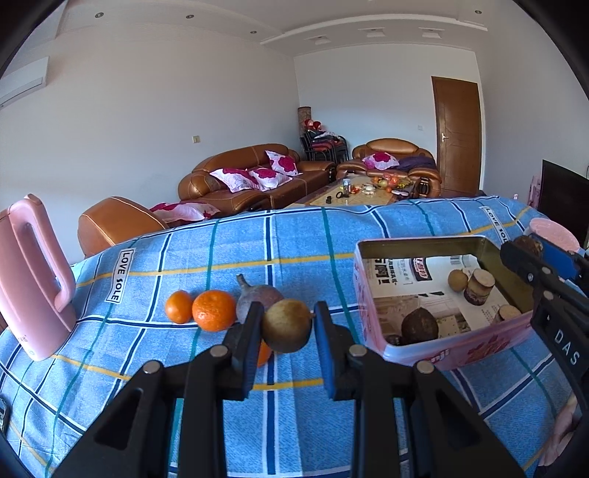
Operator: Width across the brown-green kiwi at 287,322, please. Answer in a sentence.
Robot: It measures about 24 millimeters.
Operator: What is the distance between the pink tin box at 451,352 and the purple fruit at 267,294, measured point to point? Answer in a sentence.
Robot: It's about 161 millimeters.
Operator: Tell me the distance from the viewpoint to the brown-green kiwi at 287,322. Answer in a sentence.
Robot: The camera is 100 millimeters from the brown-green kiwi at 287,322.
